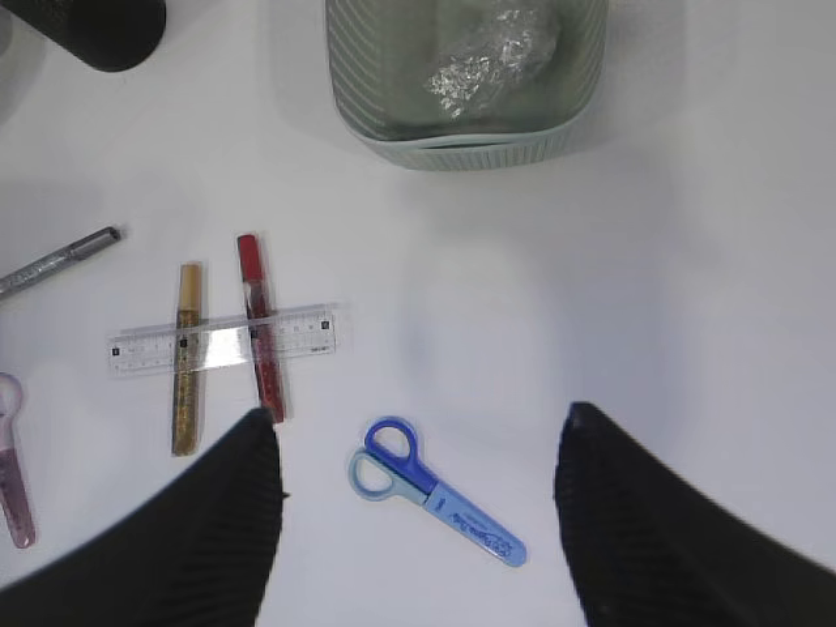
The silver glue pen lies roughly 43 centimeters from the fingertips.
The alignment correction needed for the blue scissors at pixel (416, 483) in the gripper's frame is 0 centimeters right and 21 centimeters down.
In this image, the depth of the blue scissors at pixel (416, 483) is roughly 41 centimeters.
